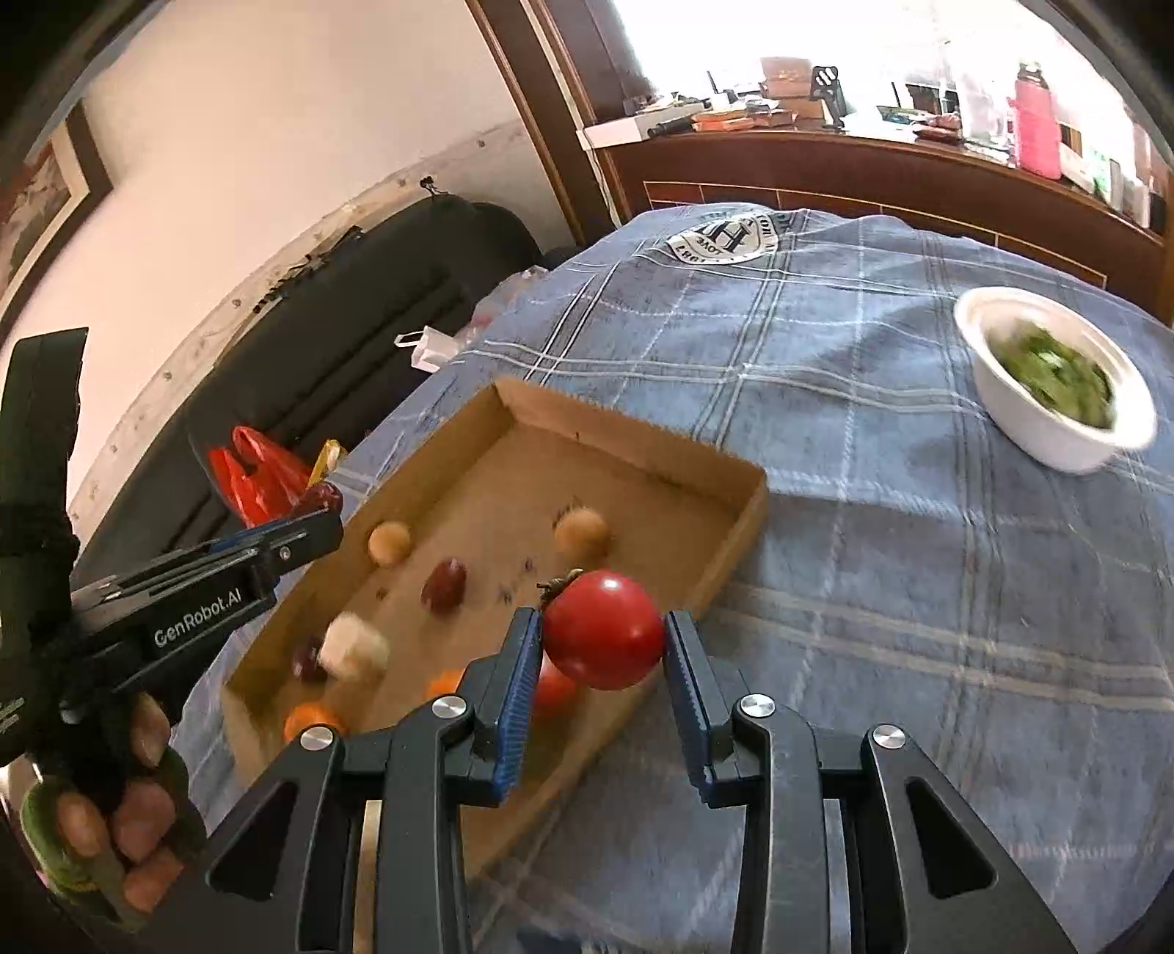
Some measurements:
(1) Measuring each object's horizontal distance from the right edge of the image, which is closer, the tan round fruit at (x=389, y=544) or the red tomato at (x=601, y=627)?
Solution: the red tomato
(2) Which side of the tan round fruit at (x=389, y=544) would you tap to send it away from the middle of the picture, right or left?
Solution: right
